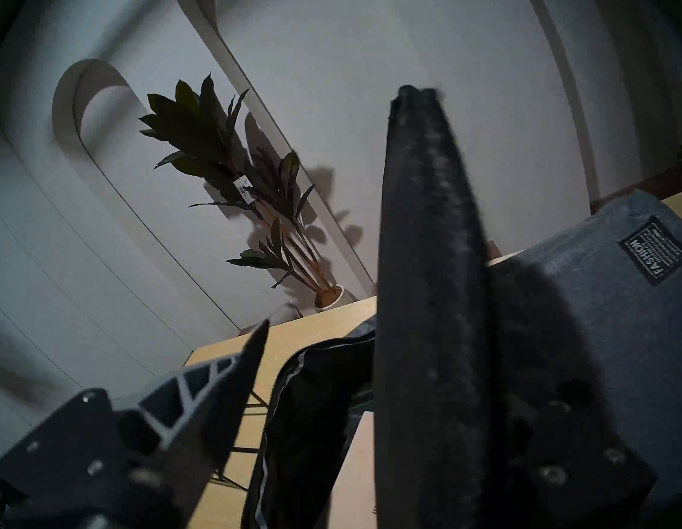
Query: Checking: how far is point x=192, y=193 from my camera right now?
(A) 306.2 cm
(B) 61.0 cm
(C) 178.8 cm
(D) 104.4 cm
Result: C
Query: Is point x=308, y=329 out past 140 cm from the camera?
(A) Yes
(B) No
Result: B
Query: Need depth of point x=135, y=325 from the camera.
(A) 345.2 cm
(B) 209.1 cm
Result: B
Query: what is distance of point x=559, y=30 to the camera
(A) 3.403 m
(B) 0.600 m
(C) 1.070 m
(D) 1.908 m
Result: C
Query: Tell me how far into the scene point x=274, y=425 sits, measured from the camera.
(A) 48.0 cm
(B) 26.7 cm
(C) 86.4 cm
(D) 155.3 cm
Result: B
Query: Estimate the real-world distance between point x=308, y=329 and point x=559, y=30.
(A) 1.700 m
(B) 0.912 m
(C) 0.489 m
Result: A
